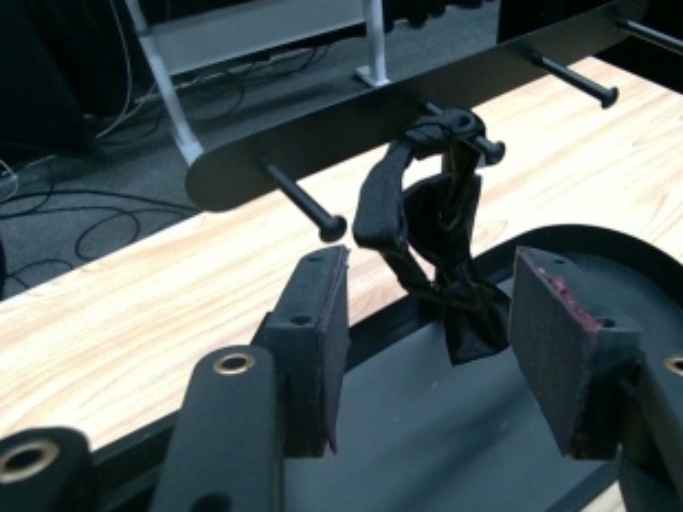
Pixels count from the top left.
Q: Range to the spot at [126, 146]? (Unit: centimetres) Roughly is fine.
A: Around 170 cm.
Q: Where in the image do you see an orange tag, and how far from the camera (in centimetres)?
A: Not in the image.
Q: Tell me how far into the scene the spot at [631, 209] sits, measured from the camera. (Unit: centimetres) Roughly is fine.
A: Around 38 cm.
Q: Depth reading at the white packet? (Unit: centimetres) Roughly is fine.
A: Can't see any white packet.
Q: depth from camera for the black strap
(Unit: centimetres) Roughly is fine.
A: Around 22 cm.
